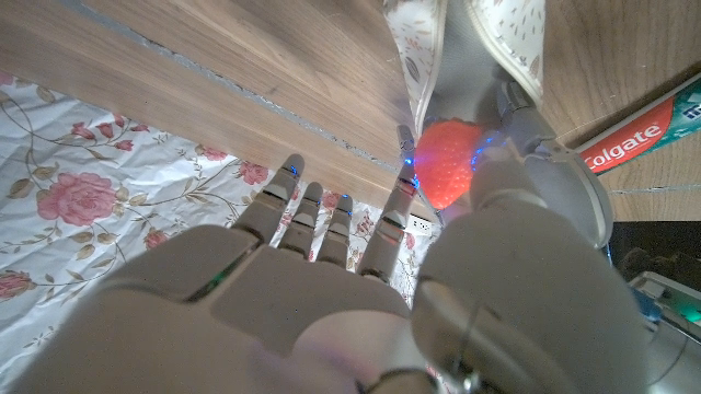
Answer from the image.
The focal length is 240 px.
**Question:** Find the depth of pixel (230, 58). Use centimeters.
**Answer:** About 24.6 cm

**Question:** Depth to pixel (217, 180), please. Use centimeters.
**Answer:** About 51.4 cm

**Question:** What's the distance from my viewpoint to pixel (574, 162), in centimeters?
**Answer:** About 15.8 cm

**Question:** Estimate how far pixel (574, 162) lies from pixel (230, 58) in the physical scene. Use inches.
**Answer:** About 11.9 in

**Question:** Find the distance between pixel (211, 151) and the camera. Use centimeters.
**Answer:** About 50.7 cm

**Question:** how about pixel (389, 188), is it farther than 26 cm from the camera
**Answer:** Yes

